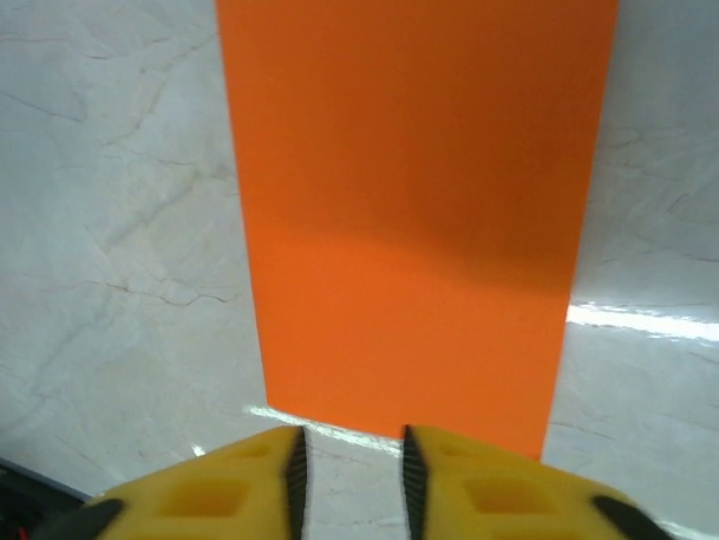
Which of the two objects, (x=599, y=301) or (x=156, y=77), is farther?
(x=156, y=77)

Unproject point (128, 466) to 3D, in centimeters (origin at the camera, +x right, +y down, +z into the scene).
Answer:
(-12.6, 10.6, 24.6)

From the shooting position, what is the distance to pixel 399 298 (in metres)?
0.143

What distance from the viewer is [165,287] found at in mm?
182

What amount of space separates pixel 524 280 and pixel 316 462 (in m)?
0.114

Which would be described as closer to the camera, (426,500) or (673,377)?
(426,500)

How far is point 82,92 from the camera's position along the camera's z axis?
161 millimetres

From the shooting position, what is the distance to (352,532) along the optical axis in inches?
7.62

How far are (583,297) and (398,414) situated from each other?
73 mm

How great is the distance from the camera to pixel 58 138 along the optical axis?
0.174 m

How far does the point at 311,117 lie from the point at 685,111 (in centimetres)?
8.9

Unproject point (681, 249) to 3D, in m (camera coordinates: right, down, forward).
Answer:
(0.075, -0.005, 0.109)

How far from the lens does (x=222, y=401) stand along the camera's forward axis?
19.4cm

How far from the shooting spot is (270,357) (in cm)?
17.3

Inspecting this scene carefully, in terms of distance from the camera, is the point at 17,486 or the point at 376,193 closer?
the point at 376,193

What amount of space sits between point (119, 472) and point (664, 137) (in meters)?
0.287

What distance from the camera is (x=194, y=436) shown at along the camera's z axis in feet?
0.694

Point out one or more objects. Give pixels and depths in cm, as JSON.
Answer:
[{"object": "orange paper", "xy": [411, 200], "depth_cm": 13.0}]
